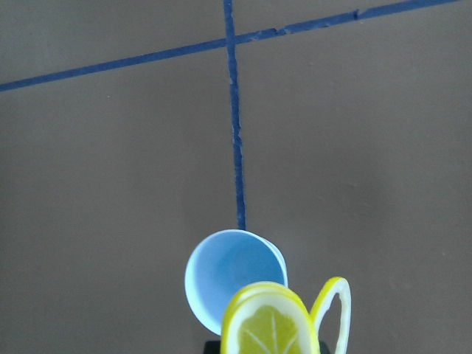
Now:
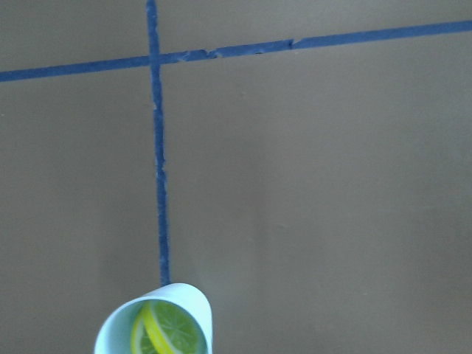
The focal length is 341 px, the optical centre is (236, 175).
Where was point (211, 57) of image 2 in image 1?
[280, 34]
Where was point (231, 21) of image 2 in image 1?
[298, 1]
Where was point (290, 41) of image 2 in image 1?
[356, 12]
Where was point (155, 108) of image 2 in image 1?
[231, 82]
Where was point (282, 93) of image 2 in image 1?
[348, 60]
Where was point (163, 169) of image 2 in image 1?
[239, 135]
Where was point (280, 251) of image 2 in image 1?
[350, 208]
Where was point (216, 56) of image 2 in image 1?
[285, 32]
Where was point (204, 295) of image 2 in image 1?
[278, 250]
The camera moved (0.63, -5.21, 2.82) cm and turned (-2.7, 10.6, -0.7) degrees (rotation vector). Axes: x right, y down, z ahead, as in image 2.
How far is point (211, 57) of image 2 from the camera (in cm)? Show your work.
Same point in image 1: (280, 34)
Lens distortion: small
With the camera's turn undone = (280, 34) rotated by (2.7, -10.6, 0.7) degrees = (219, 16)
Shift in y = 16 - 57 = -41 px
Pixels from centre = 16 - 175 = -159 px
Depth = (focal length * move down - pixels from centre * move ahead) / shift = (341 * (-5.21) - (-159) * 2.82) / (-41) = (-1776.61 - (-448.38)) / (-41) = -1328.23 / (-41) = 32.4 cm
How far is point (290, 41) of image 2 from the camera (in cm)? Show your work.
Same point in image 1: (356, 12)
Lens distortion: small
With the camera's turn undone = (356, 12) rotated by (2.7, -10.6, 0.7) degrees = (293, 1)
Shift in y = 1 - 41 = -40 px
Pixels from centre = 1 - 175 = -174 px
Depth = (focal length * move down - pixels from centre * move ahead) / shift = (341 * (-5.21) - (-174) * 2.82) / (-40) = (-1776.61 - (-490.68)) / (-40) = -1285.93 / (-40) = 32.1 cm
